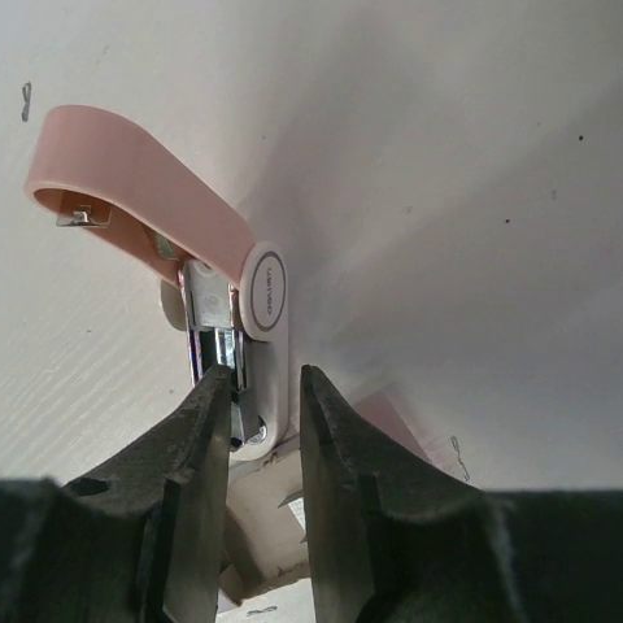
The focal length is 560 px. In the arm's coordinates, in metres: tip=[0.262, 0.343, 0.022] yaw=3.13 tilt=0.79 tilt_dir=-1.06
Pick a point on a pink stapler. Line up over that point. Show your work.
Pink stapler: at (108, 181)
Where the gripper would land: (273, 370)
Offset right in the picture ≈ -0.005 m
Offset up in the picture ≈ 0.051 m
Picture right, in the arm's axes = (cos(yaw), sin(yaw)) = (cos(3.13), sin(3.13)) = (-1.000, 0.012)
Picture up, in the arm's axes = (-sin(yaw), cos(yaw)) = (-0.012, -1.000)
Move = offset right * picture right + offset up * picture up = -0.005 * (-1.000, 0.012) + 0.051 * (-0.012, -1.000) = (0.004, -0.051) m
Target = tip + move = (0.262, 0.343) + (0.004, -0.051) = (0.266, 0.292) m
Distance to move = sqrt(0.004^2 + (-0.051)^2) = 0.051 m
Lined up before the move (within 0.02 m)? 0.051 >= 0.02, so no
